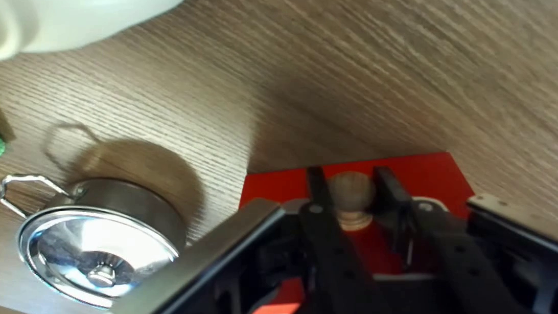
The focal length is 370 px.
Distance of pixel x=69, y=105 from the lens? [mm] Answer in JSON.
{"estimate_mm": 200}
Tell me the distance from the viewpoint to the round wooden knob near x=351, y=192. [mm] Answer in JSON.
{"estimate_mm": 164}
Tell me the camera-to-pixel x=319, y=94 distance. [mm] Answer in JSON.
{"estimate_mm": 185}
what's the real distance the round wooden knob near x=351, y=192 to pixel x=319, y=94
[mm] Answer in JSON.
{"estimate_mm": 52}
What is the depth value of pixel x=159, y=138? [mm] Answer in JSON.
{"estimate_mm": 209}
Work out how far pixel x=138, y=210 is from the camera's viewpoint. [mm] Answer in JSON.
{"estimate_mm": 215}
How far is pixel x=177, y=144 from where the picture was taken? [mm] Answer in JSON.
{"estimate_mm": 211}
